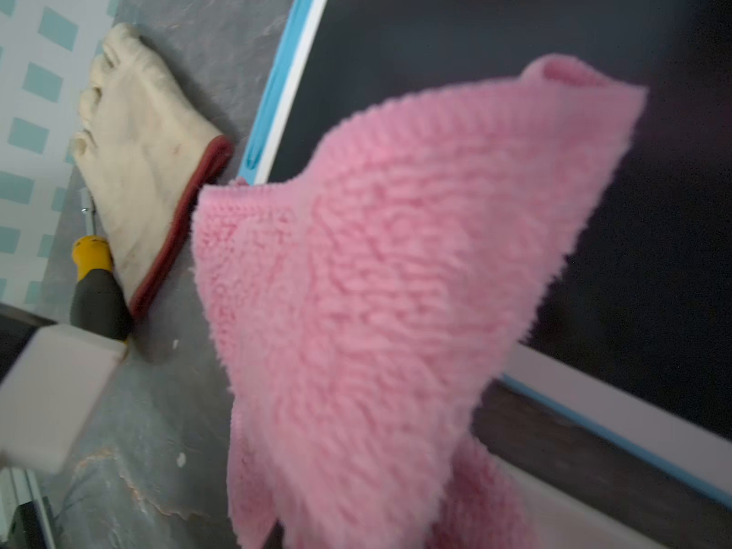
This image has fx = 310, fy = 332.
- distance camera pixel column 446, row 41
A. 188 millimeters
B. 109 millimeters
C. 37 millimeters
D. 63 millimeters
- B. 109 millimeters
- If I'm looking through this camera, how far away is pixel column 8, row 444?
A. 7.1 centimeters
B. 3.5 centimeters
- A. 7.1 centimeters
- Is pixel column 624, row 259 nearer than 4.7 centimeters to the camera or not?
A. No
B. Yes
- A. No
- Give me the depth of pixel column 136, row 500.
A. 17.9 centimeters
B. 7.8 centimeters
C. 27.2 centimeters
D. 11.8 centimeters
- A. 17.9 centimeters
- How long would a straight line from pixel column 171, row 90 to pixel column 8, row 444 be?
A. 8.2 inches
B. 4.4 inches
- A. 8.2 inches
